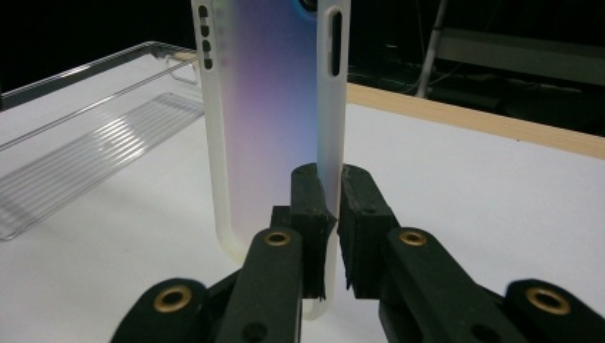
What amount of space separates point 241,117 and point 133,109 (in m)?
0.311

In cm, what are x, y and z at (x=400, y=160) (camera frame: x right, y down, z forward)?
(10.1, -1.2, 31.6)

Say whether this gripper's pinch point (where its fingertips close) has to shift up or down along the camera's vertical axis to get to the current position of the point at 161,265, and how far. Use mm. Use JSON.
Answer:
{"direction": "down", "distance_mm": 62}

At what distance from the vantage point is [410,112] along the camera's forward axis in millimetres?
425

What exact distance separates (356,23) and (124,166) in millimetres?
1707

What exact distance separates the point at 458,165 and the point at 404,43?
1.657 m

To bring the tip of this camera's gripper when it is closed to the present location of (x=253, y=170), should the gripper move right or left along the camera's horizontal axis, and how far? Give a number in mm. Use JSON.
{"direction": "left", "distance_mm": 36}

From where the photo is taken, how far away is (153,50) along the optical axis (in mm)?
401

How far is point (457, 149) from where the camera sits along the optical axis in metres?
0.328

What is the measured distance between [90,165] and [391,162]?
12.30 inches

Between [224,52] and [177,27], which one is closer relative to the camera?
[224,52]

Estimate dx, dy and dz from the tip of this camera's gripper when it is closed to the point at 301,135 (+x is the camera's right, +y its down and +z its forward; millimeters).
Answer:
(-9, -26, 37)

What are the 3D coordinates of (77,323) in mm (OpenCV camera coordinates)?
(-146, 99, 201)

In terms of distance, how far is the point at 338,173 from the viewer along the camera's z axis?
10.4 cm

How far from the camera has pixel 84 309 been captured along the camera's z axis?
20.8 centimetres

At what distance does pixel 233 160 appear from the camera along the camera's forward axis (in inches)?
6.95

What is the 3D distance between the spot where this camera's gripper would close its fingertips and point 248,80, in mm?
77

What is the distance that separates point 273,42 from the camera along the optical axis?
0.135m

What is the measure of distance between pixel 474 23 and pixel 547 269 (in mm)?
1577

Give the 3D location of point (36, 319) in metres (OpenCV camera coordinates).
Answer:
(-0.176, 0.098, 0.205)

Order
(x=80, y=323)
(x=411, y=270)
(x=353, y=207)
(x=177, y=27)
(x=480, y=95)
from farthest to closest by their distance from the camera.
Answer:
(x=480, y=95), (x=177, y=27), (x=80, y=323), (x=353, y=207), (x=411, y=270)

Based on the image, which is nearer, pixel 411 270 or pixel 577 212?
pixel 411 270

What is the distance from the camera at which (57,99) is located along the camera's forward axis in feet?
1.412

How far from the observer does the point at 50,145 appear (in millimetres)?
350

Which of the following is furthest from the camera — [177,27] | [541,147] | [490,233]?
[177,27]

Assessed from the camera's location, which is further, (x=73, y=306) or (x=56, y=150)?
(x=56, y=150)

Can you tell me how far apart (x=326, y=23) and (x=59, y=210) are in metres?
0.304
